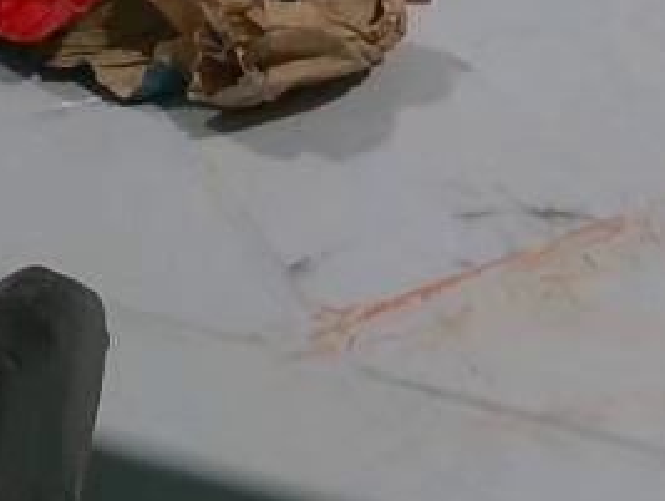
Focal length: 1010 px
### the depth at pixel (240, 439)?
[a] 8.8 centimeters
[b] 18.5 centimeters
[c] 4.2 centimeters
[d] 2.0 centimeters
b

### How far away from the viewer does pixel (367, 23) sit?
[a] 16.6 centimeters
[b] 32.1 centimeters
b

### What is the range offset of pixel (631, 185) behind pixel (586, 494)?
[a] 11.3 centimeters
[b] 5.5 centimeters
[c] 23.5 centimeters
a

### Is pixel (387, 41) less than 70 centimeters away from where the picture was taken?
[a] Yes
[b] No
a

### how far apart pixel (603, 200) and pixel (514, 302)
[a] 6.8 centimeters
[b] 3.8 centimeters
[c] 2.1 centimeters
a

